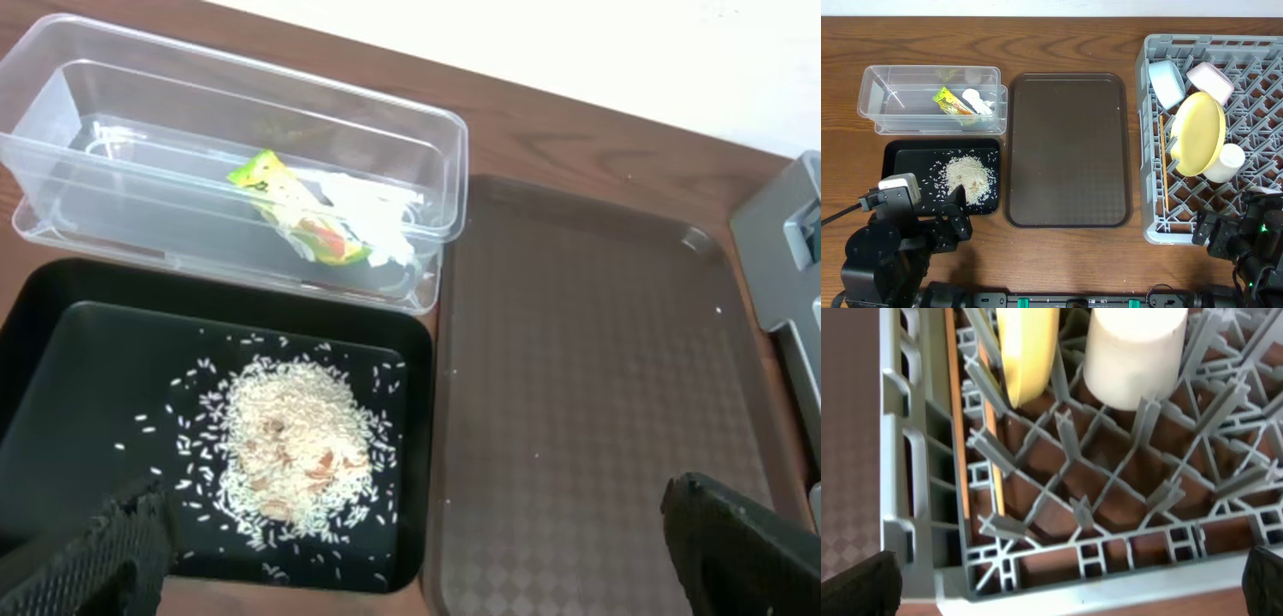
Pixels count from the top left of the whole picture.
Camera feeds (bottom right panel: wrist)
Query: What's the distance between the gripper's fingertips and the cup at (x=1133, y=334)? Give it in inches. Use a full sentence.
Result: The distance from the fingertips to the cup at (x=1133, y=334) is 6 inches.
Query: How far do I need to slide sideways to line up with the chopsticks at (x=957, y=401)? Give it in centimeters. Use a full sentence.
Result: With respect to the gripper tips, the lateral displacement of the chopsticks at (x=957, y=401) is 10 centimeters left.
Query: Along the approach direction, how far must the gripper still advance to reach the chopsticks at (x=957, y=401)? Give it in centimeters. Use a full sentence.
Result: The along-axis distance from the fingertips to the chopsticks at (x=957, y=401) works out to 22 centimeters.
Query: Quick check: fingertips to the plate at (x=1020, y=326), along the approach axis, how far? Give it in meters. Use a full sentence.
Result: Along the tool axis, the plate at (x=1020, y=326) sits beyond the tool tip by 0.11 meters.
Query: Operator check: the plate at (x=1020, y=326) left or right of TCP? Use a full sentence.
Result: To reach the plate at (x=1020, y=326), the hand has to go left.
